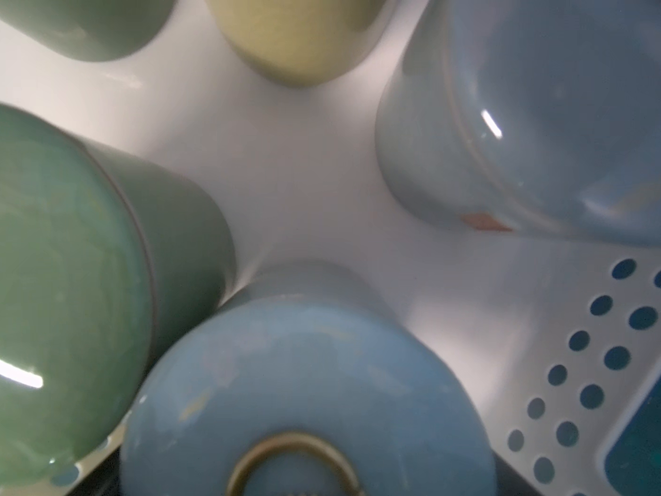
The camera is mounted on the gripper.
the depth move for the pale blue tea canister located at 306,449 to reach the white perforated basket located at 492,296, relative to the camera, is farther
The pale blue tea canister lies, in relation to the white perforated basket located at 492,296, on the left side of it in the image.
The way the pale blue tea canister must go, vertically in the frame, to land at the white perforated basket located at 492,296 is up.
